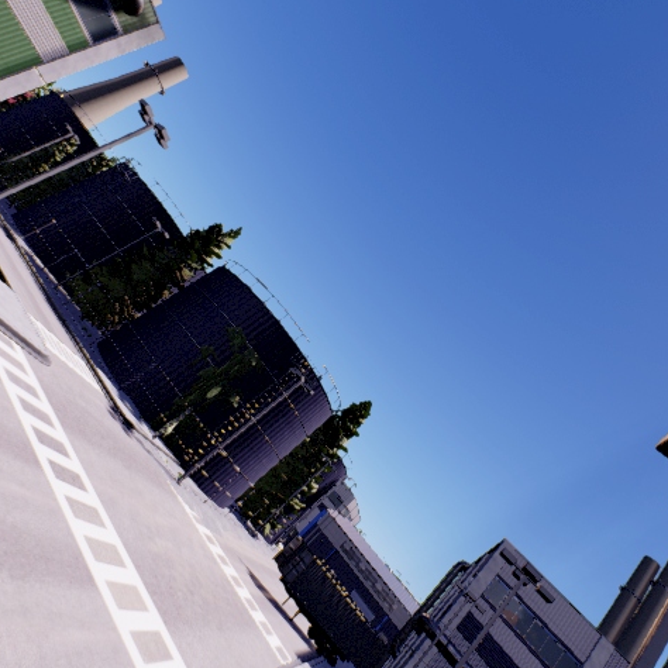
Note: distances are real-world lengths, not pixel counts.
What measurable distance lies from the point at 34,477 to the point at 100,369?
22.1m

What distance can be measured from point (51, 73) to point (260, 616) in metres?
32.1

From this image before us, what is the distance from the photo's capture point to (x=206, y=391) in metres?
35.9

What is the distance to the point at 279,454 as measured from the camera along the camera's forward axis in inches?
1642

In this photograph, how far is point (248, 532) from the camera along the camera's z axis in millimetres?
46690

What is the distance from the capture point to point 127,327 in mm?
40084

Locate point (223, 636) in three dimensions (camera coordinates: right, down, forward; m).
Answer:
(-3.97, 10.97, 18.23)

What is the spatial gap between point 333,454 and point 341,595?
17639mm

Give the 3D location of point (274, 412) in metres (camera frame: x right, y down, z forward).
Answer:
(-4.75, 6.13, 38.30)

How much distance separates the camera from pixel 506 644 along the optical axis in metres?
32.6

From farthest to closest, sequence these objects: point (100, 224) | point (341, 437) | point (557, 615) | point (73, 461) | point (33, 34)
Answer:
point (341, 437) → point (100, 224) → point (557, 615) → point (33, 34) → point (73, 461)

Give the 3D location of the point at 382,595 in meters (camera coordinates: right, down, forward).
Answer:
(8.14, 41.04, 76.31)

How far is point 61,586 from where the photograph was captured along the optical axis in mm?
10578

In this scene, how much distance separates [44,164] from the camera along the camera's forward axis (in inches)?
2225

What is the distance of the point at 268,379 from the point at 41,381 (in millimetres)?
19525

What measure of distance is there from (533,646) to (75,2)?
49.1m

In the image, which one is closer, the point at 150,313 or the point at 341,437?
the point at 150,313

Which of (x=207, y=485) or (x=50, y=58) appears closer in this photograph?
(x=50, y=58)

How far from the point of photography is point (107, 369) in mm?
35822

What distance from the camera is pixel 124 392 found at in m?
35.2

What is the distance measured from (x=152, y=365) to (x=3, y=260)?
1115 cm

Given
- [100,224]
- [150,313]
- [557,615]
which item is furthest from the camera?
[100,224]

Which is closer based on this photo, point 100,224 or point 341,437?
point 100,224
